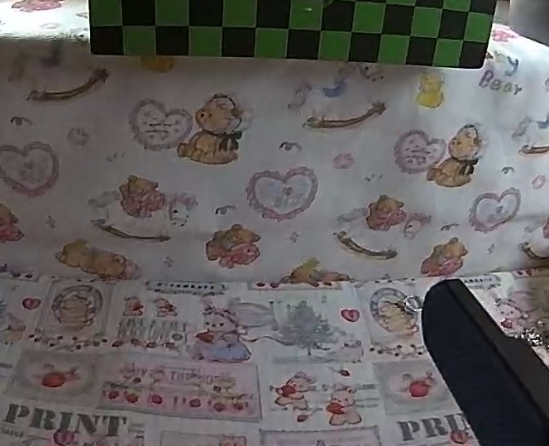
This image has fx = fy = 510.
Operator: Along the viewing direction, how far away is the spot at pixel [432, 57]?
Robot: 20.8 centimetres, roughly.
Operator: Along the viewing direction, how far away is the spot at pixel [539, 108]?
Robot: 25.6 centimetres, roughly.
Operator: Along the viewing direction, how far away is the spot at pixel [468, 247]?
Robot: 30.7 centimetres, roughly.
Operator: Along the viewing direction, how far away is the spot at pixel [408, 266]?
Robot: 31.0 centimetres, roughly.
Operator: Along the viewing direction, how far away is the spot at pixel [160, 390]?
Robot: 22.4 centimetres, roughly.
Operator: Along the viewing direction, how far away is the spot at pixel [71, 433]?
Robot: 19.5 centimetres, roughly.
